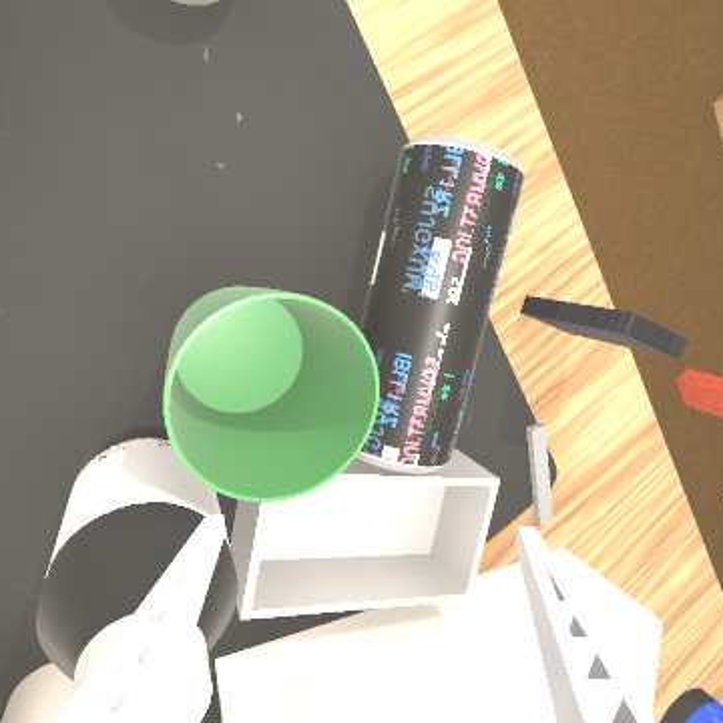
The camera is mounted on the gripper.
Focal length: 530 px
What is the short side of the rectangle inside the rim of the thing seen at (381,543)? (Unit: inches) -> 2 inches
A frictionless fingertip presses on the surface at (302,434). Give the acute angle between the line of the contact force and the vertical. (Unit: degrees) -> 87 deg
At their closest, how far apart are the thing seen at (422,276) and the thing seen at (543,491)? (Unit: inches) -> 3 inches
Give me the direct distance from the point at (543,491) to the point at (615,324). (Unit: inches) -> 5 inches
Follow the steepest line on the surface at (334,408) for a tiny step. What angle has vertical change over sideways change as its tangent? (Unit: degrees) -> 87 deg
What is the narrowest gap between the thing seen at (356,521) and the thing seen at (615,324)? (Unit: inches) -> 3 inches
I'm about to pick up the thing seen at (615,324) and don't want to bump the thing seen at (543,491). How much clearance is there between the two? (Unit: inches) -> 2 inches
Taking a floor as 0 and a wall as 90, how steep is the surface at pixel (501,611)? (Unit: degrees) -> 90 deg
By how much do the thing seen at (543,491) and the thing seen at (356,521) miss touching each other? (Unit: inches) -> 2 inches
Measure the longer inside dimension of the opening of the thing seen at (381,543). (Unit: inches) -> 4 inches
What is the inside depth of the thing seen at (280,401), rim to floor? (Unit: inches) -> 3 inches
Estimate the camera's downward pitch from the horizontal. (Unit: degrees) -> 65 deg
